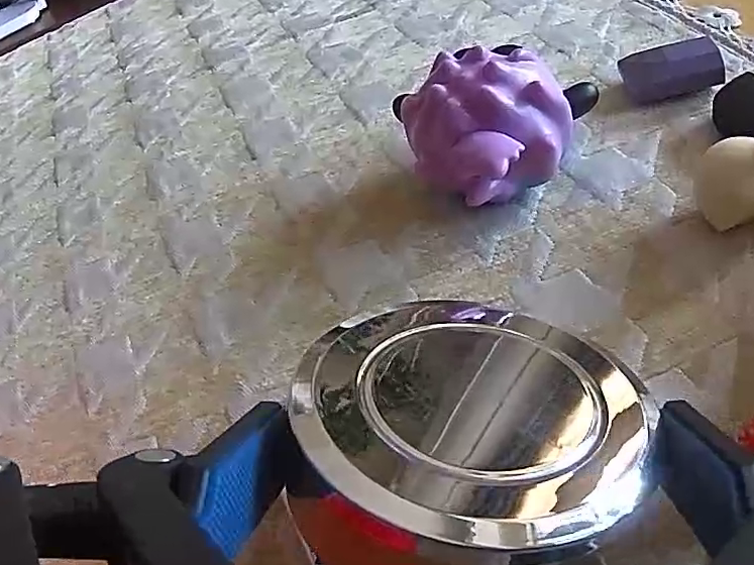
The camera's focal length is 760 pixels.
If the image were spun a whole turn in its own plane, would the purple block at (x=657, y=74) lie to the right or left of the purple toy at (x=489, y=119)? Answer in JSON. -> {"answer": "right"}
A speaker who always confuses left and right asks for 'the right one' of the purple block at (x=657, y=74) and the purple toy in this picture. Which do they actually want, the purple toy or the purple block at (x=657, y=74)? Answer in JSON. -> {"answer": "the purple toy"}
